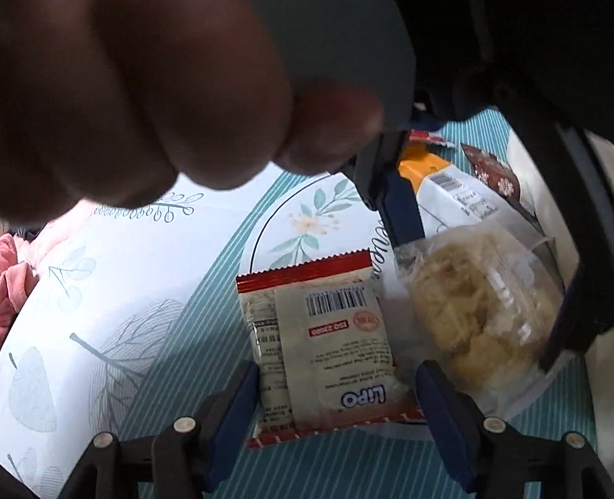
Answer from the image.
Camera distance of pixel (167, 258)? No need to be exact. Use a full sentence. The distance between the lens and pixel (167, 258) is 20 centimeters.
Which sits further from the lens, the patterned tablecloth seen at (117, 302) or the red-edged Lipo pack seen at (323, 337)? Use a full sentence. Between the patterned tablecloth seen at (117, 302) and the red-edged Lipo pack seen at (323, 337), the one that lies farther from the camera is the patterned tablecloth.
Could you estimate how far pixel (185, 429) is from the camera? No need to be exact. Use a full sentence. The distance between the camera and pixel (185, 429) comes out to 7 centimeters.
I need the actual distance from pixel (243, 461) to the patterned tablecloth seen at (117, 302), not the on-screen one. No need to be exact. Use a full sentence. The real-world distance between pixel (243, 461) and the patterned tablecloth seen at (117, 302) is approximately 14 centimeters.
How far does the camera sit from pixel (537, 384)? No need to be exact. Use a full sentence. Seen from the camera, pixel (537, 384) lies at a depth of 10 centimeters.
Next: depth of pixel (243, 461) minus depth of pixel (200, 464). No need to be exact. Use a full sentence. Depth-wise, pixel (243, 461) exceeds pixel (200, 464) by 4 centimeters.
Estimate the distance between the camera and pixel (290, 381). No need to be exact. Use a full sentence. Measured from the camera, pixel (290, 381) is 11 centimeters away.
